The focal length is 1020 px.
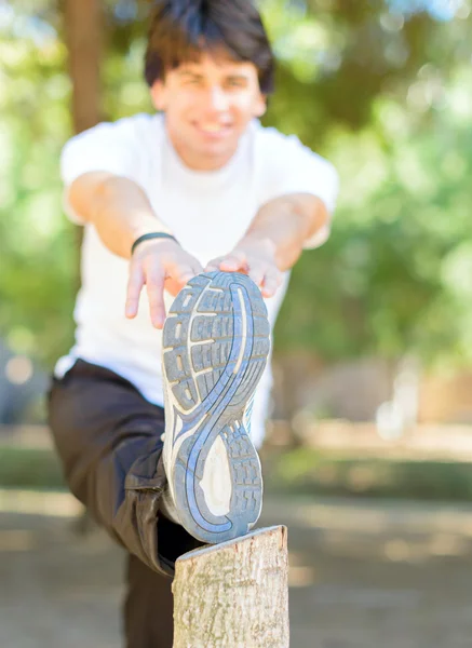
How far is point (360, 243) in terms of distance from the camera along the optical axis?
39.9 feet

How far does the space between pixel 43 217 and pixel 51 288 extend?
43.9 inches

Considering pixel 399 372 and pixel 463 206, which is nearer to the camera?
pixel 463 206

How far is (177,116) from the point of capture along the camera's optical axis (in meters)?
2.55

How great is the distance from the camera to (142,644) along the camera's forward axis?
107 inches

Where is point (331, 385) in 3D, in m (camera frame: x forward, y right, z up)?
(25.22, 2.35, -1.51)

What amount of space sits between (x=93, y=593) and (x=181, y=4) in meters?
4.86

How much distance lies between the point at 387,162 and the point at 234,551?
10.5 meters

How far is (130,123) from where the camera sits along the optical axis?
2.74 meters

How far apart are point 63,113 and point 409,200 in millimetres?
4355

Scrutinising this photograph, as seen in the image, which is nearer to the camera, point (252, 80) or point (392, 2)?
point (252, 80)

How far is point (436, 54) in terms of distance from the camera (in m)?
8.44

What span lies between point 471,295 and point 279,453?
16.3 ft

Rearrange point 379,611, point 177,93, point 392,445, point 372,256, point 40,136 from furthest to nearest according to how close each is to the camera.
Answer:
point 392,445
point 372,256
point 40,136
point 379,611
point 177,93

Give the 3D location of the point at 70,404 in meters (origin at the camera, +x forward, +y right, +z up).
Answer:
(2.54, -0.41, -0.20)

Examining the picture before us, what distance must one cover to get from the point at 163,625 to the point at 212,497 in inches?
38.8

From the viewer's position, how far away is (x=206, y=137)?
2561mm

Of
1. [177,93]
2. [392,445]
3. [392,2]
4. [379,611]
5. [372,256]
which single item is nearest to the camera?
[177,93]

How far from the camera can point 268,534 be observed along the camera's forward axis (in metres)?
1.89

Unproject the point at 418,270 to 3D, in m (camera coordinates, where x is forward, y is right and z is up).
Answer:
(12.06, 2.16, 0.63)

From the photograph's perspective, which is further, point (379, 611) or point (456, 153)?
point (456, 153)

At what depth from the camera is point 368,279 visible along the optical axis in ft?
40.3

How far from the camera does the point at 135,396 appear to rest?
2.49 m
